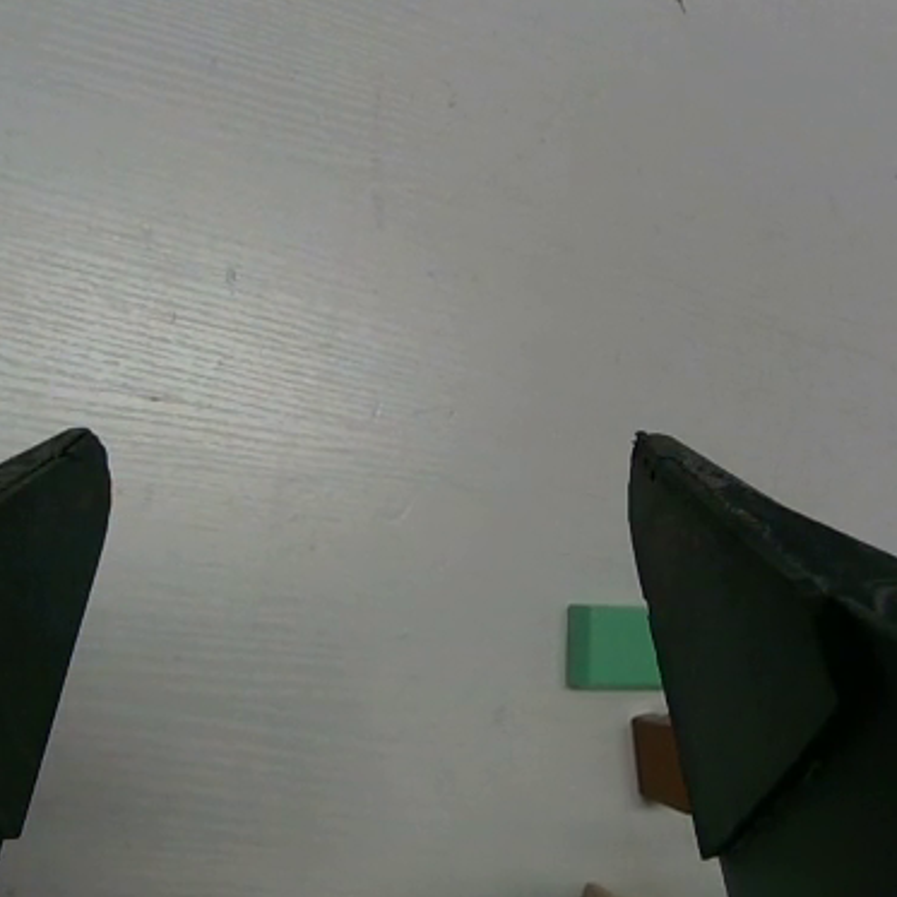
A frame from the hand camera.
Along the image's horizontal axis, which side of the jaws does the brown block at (x=660, y=770) fall on? Return JSON.
Answer: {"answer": "right"}
The green block at (x=612, y=657) stays still: does the gripper need to go right to line up with it? Return JSON.
Answer: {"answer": true}
